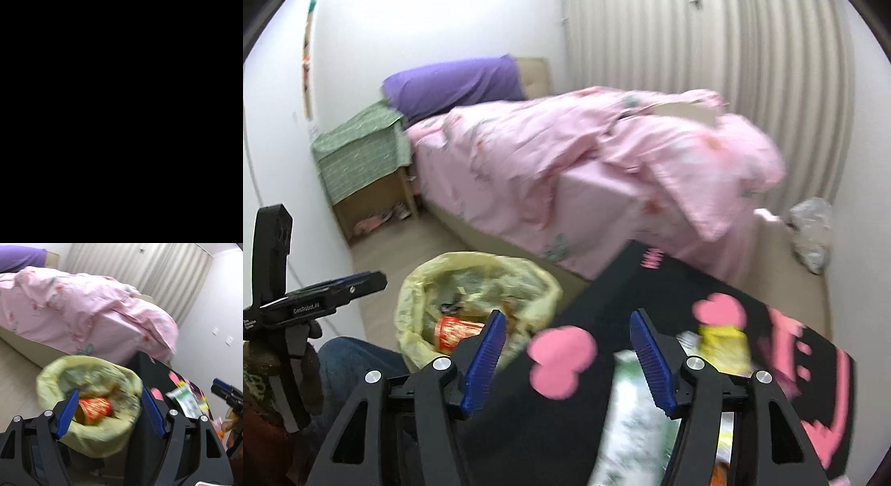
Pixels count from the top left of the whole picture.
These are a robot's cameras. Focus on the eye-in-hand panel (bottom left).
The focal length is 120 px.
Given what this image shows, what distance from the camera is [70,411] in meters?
0.084

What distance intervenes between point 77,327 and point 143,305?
316mm

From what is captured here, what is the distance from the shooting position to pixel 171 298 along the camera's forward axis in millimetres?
1793

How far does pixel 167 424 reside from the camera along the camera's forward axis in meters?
0.069

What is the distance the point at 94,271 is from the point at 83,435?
2513 millimetres

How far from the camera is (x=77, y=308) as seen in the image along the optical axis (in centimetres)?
37.1

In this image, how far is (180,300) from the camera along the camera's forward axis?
1777 millimetres

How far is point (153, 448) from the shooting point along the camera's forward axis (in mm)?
176

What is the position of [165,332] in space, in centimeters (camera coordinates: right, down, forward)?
(18.6, -13.3, 44.6)

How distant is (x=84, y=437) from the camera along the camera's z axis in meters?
0.157

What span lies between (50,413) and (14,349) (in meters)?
1.080

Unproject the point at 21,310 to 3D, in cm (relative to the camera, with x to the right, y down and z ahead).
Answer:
(-61.0, -34.3, 45.0)

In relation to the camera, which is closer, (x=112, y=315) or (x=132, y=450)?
(x=132, y=450)

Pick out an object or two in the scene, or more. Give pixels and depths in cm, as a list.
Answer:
- yellow bag (51, 385): 18.6 cm
- pink duvet (73, 304): 36.0 cm
- red popcorn cup (95, 409): 23.4 cm

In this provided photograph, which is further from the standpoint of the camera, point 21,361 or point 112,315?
point 21,361

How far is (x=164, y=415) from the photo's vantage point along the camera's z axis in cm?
7.6

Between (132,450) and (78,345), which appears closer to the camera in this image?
(132,450)

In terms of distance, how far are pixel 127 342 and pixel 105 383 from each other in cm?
26.0
